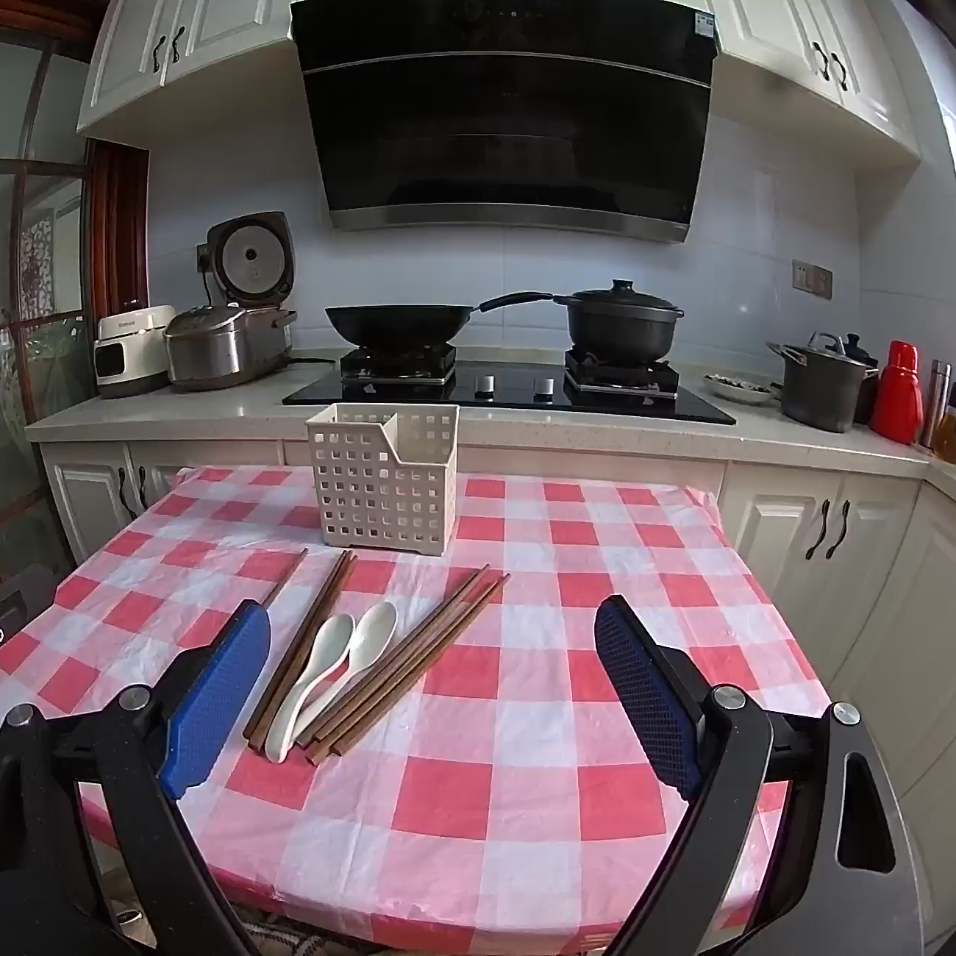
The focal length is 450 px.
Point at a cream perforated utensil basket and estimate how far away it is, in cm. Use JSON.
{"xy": [384, 462], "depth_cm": 45.4}
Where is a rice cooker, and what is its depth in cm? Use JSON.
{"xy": [130, 357], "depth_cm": 92.9}
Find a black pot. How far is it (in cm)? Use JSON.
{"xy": [812, 390], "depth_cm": 65.9}
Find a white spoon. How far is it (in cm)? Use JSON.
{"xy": [330, 645], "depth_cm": 34.6}
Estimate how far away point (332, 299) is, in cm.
118.3
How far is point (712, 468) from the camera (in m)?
0.638
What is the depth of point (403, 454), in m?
0.530
